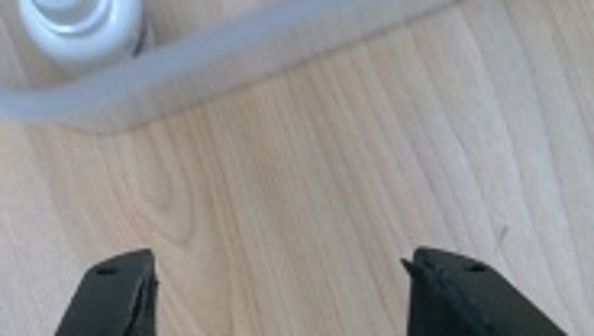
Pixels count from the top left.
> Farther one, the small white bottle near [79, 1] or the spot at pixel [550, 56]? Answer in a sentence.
Ranking the small white bottle near [79, 1] and the spot at pixel [550, 56] by depth, the farther comes out as the spot at pixel [550, 56].
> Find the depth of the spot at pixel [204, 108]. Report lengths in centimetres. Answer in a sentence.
Along the camera's viewing axis, the spot at pixel [204, 108] is 23.7 cm out.
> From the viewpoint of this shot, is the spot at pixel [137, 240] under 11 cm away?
No
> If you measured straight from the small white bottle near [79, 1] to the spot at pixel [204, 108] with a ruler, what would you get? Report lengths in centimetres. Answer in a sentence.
Measured point to point, the small white bottle near [79, 1] and the spot at pixel [204, 108] are 8.3 cm apart.
